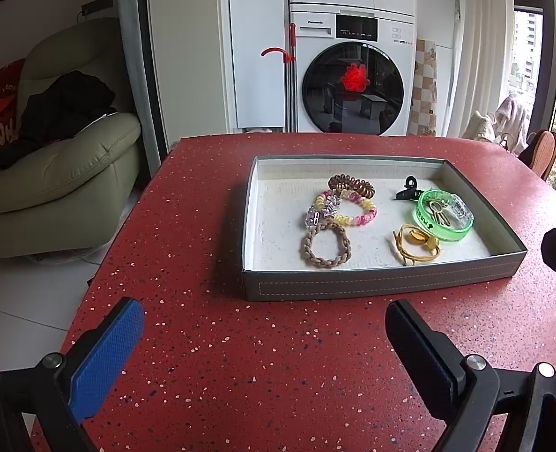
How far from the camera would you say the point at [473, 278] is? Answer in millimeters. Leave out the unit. 230
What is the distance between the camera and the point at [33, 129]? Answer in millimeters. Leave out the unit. 785
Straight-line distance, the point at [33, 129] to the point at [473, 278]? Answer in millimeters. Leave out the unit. 1339
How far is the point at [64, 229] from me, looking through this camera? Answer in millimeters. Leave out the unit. 838
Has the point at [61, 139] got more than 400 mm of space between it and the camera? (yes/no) yes
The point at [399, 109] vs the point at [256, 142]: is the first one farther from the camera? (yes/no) yes
